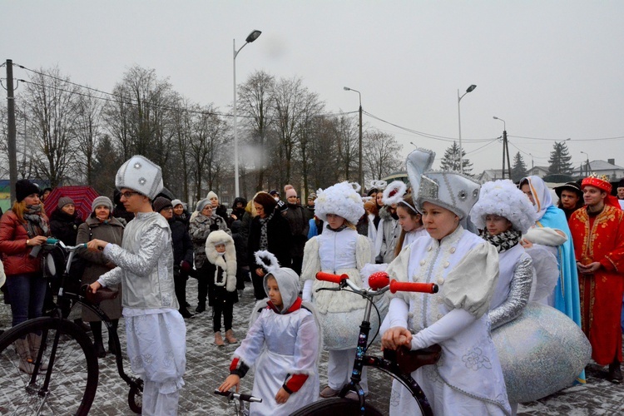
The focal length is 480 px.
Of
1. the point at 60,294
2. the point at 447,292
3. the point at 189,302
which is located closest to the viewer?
the point at 447,292

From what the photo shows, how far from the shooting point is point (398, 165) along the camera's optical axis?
181ft

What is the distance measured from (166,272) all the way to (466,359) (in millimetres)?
2541

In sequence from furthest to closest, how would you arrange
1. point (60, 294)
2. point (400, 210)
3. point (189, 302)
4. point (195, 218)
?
point (189, 302) → point (195, 218) → point (400, 210) → point (60, 294)

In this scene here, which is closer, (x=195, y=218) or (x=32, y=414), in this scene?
(x=32, y=414)

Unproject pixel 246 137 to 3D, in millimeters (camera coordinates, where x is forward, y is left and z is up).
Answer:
(36469, 4916, 5292)

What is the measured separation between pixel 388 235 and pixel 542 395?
448 centimetres

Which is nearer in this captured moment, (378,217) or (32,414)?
(32,414)

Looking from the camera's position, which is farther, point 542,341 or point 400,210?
point 400,210

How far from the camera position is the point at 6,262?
5.56m

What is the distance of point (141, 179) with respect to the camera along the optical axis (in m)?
3.88

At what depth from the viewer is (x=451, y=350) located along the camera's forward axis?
2379 millimetres

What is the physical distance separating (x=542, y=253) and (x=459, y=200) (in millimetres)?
1743

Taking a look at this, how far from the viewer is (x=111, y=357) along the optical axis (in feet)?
19.9

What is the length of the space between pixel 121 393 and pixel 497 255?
4.11 metres

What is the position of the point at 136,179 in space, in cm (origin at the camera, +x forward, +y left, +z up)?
(385, 140, 23)

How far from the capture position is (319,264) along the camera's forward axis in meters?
4.91

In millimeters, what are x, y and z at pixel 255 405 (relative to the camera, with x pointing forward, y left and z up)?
(3135, 363, -1279)

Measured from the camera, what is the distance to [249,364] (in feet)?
10.1

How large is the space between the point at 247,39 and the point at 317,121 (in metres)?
20.8

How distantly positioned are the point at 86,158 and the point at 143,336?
105 ft

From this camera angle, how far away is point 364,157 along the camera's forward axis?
54906 millimetres

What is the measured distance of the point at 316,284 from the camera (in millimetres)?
4684
